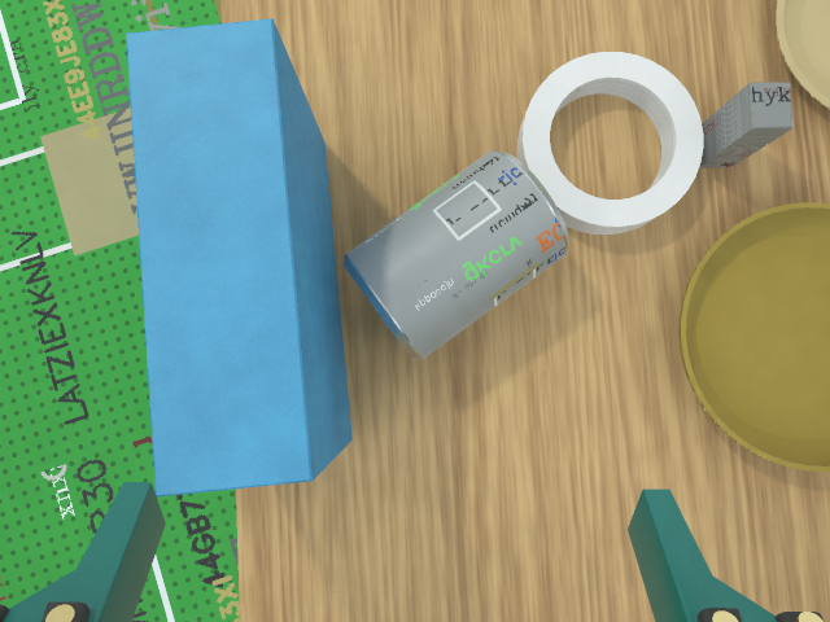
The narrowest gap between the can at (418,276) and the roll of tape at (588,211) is 12 mm.
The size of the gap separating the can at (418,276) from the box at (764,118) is 109 mm.
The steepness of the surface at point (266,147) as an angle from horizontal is 0°.
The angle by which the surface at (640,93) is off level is 90°.
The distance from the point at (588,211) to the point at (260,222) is 210 mm.
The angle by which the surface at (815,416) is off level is 0°.
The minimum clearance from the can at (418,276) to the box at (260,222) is 8 mm.
